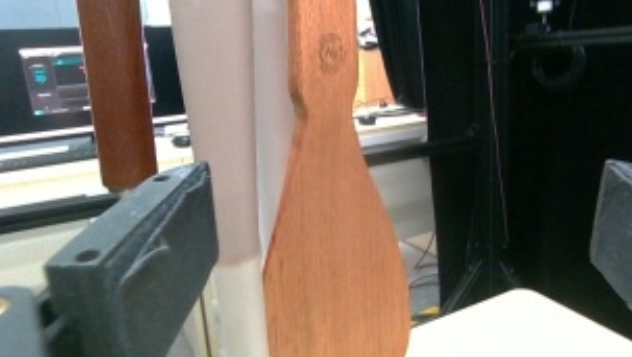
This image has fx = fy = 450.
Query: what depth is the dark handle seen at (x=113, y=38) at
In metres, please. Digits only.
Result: 0.14
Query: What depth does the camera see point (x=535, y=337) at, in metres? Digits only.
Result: 0.54
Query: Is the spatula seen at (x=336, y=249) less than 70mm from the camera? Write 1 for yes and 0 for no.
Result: 0
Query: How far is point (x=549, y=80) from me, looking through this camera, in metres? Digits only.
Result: 1.31
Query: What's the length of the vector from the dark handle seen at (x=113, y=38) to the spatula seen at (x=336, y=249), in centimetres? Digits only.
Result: 10
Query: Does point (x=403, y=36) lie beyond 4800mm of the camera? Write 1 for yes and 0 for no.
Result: 0
